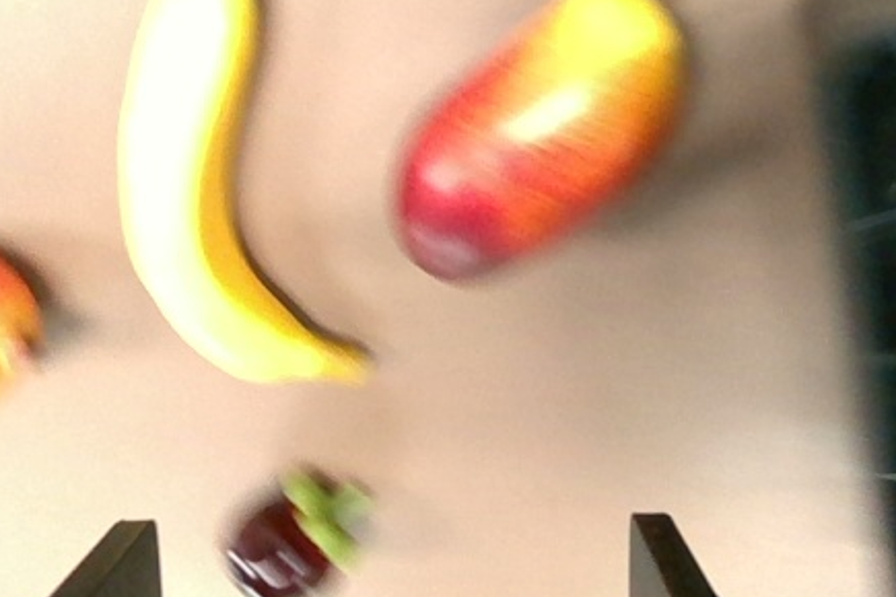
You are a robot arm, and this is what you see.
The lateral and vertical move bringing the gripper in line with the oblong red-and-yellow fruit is 38 mm right and 87 mm up.
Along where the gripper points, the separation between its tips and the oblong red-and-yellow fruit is 88 mm.
